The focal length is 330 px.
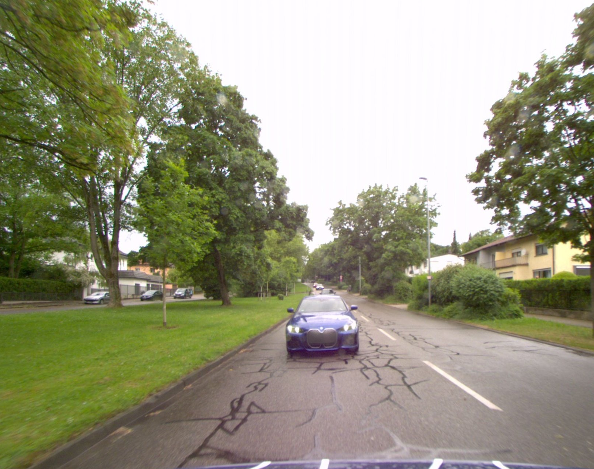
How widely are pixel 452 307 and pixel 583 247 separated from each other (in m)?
7.85

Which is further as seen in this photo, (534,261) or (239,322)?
(534,261)

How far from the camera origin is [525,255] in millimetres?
35897

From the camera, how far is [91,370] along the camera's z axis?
652 cm

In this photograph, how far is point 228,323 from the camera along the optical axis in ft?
47.8

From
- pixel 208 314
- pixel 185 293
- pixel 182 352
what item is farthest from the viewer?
pixel 185 293

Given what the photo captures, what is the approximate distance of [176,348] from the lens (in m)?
8.69

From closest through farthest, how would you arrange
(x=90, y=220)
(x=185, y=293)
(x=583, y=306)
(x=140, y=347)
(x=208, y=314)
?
(x=140, y=347)
(x=583, y=306)
(x=208, y=314)
(x=90, y=220)
(x=185, y=293)

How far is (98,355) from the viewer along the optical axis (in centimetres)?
786

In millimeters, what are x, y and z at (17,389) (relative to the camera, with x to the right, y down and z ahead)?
(-4348, 2447, 5313)

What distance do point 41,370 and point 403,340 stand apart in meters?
9.03

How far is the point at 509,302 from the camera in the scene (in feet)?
49.0

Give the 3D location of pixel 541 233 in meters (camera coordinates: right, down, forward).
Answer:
(6.99, -0.07, 9.02)

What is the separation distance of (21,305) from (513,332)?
1467 inches

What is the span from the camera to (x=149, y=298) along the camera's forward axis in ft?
156

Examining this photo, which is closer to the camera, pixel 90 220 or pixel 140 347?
pixel 140 347

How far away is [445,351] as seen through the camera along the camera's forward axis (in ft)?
27.0

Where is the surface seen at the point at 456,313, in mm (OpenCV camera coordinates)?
(7999, 3870, 15518)

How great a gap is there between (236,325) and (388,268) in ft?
71.4

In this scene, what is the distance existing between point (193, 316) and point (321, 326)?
1232 cm

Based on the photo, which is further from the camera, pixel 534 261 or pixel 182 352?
pixel 534 261

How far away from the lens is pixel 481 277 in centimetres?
1478

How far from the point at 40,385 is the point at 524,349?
1084cm
